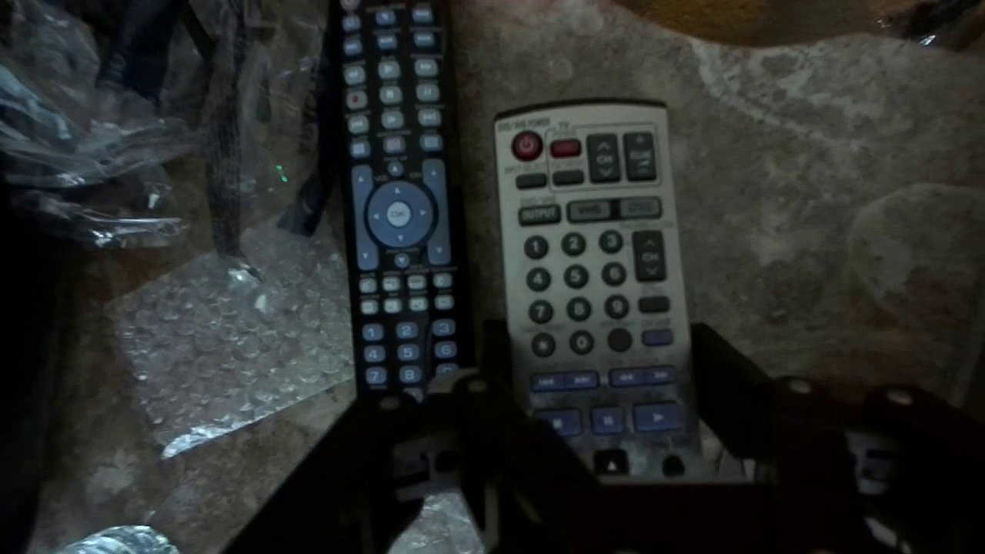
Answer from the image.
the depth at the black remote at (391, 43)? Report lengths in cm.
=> Somewhere near 21.4cm.
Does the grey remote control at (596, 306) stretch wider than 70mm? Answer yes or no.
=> No.
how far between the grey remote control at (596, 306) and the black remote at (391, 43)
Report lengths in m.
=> approx 0.133m
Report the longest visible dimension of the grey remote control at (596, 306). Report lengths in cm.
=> Probably 10.1cm.
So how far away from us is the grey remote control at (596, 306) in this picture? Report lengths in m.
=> About 0.152m from the camera.
